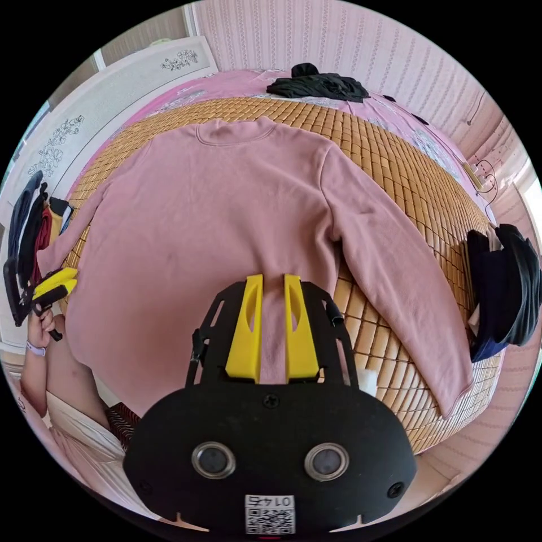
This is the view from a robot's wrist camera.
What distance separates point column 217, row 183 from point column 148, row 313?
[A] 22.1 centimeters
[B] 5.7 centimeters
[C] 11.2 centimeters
A
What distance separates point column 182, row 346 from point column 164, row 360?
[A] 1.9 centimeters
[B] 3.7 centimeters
B
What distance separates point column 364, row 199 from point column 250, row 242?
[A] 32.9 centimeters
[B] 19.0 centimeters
B
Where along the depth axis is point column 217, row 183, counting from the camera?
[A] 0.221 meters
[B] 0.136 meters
A
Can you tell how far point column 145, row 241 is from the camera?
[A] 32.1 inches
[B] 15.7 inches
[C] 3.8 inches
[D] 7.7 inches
D
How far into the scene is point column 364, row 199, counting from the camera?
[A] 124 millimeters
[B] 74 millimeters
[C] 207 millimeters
C
